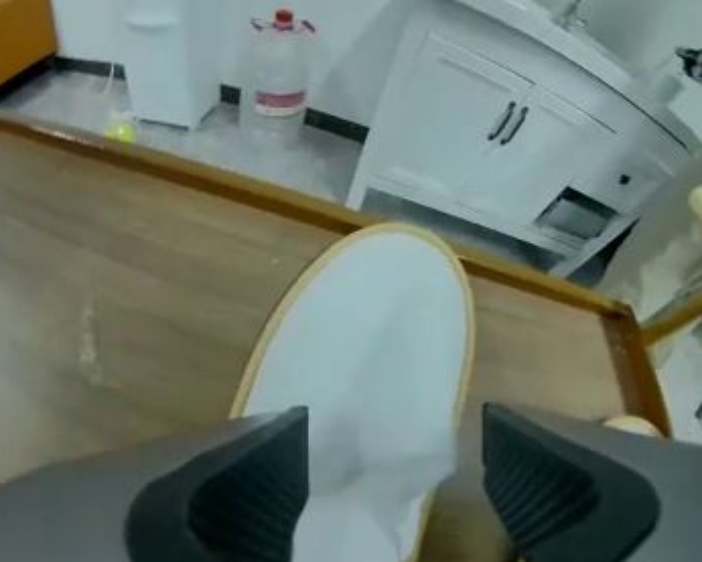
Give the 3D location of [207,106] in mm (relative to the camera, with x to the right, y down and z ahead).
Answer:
(-658, -760, 1200)

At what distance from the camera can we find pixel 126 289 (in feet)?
0.49

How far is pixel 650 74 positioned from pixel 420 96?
46.36 inches

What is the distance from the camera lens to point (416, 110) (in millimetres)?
717

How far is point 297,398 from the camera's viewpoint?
5.43 inches

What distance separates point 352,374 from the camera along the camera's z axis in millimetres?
148

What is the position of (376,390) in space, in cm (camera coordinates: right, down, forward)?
(1.2, 5.4, 14.7)

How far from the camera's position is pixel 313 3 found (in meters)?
0.88

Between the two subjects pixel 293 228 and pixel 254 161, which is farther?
pixel 254 161

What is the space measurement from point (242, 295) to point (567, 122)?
884 millimetres

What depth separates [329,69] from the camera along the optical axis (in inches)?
43.03

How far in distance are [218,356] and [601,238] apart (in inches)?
50.74

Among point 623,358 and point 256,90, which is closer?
point 623,358

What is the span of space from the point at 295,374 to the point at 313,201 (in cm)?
10.4

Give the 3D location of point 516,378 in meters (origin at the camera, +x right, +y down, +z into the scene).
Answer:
(0.103, 0.064, 0.173)

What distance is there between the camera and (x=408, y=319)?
165 millimetres

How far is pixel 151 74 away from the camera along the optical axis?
37.28 inches

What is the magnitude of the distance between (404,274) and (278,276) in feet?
0.23

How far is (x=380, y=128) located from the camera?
0.78 metres

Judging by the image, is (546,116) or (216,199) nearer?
(216,199)

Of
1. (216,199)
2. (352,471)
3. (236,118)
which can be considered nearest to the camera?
(352,471)

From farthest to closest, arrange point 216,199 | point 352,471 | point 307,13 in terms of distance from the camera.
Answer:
point 307,13, point 216,199, point 352,471

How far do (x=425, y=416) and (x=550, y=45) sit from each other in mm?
776
